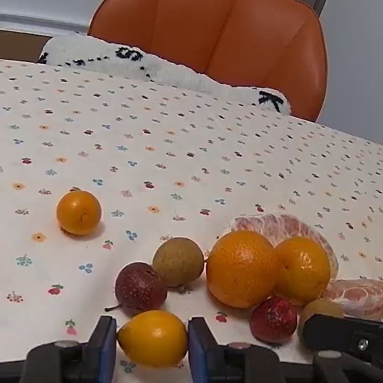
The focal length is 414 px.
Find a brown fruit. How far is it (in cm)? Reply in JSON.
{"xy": [177, 261], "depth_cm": 21.5}
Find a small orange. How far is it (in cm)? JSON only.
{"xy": [78, 212], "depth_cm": 22.7}
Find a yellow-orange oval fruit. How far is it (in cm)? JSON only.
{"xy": [153, 338], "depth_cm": 14.8}
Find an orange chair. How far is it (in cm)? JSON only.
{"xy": [215, 30], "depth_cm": 78.9}
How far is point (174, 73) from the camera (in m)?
0.728
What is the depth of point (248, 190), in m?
0.331
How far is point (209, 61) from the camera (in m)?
0.818
